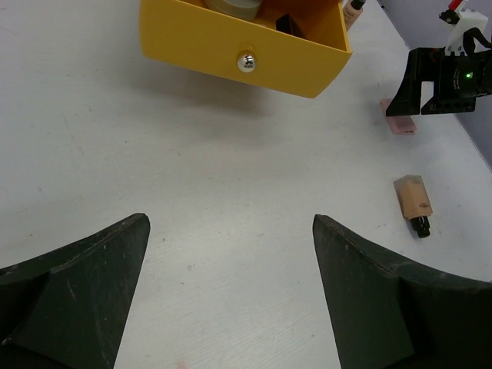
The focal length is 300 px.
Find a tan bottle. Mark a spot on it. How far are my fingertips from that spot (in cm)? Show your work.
Where the fingertips would meet: pixel (229, 221), depth ≈ 14.9 cm
Tan bottle: pixel (410, 190), depth ≈ 48.4 cm
Forward = object depth - fingertip depth = 48.4 - 14.9 = 33.5 cm
Right of the fingertips ≈ 28.1 cm
Down from the fingertips ≈ -1.2 cm
Total distance = √(forward² + right² + down²) = √(33.5² + 28.1² + (-1.2)²) = 43.7 cm
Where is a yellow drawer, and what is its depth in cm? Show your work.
Location: (187, 34)
Edges: (142, 48), (349, 48)
Size in the image = 349 - 142 = 207 px
Actual size ≈ 22.6 cm
Depth = focal length × actual size / size in the image = 300 × 22.6 / 207 = 32.8 cm
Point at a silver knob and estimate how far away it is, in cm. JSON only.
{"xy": [247, 61], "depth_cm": 32.0}
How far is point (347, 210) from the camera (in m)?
0.462
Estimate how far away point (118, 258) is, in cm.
11.7
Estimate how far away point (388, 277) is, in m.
0.073
